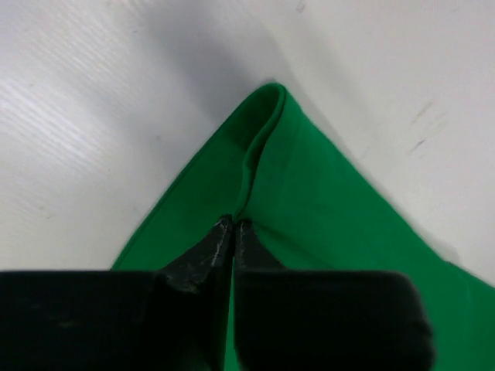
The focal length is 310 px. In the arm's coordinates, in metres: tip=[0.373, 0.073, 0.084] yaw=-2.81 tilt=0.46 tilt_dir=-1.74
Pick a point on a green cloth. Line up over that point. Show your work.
Green cloth: at (268, 169)
Where the gripper would land: (216, 167)
Error right in the picture ≈ 0.036 m
Error up in the picture ≈ -0.004 m
Picture right, in the arm's axes = (cos(yaw), sin(yaw)) = (cos(-2.81), sin(-2.81)) = (-0.946, -0.326)
Picture up, in the arm's axes = (-sin(yaw), cos(yaw)) = (0.326, -0.946)
Move = error right × picture right + error up × picture up = 0.036 × (-0.946, -0.326) + (-0.004) × (0.326, -0.946) = (-0.035, -0.008) m
Goal = tip + move = (0.373, 0.073) + (-0.035, -0.008) = (0.338, 0.065) m
Length of the move = √((-0.035)² + (-0.008)²) = 0.036 m
Lined up before the move (within 0.02 m)? 0.036 ≥ 0.02, so no
